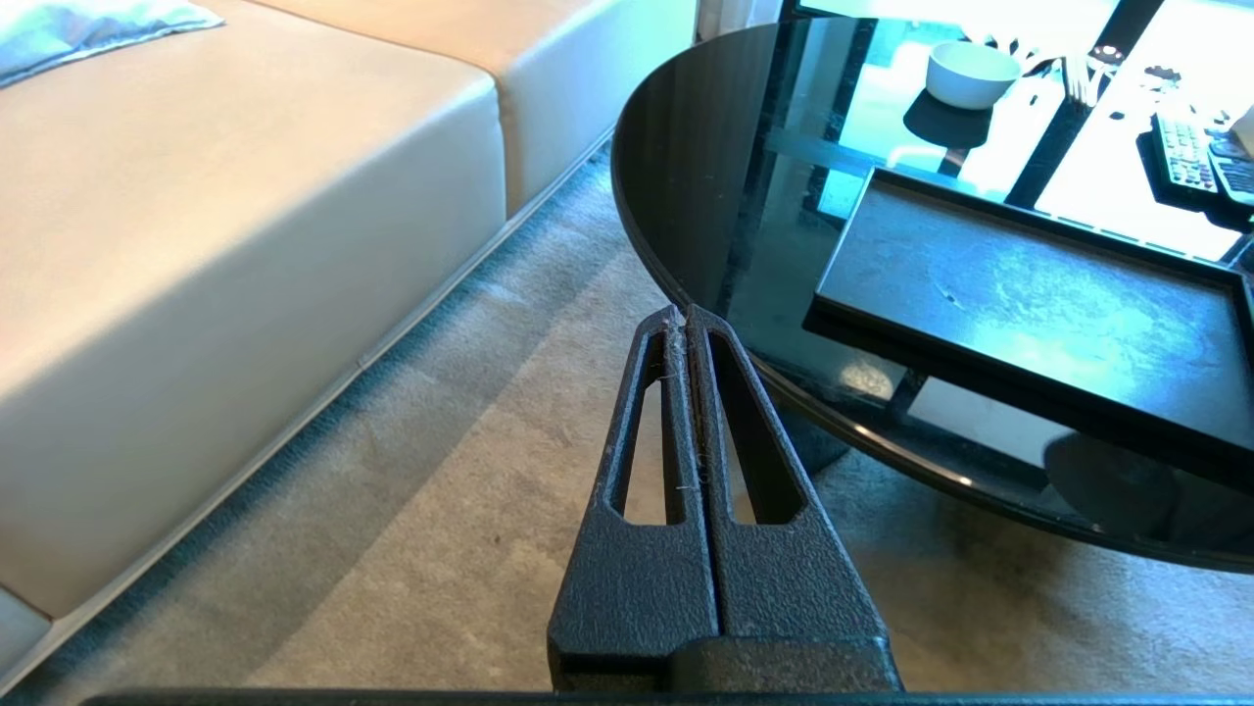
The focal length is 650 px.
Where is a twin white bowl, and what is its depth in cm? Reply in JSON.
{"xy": [973, 72], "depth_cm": 88.2}
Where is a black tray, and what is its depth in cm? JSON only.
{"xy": [1085, 327], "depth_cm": 56.1}
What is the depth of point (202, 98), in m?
0.786
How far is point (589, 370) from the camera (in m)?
1.102
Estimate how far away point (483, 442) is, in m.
0.989
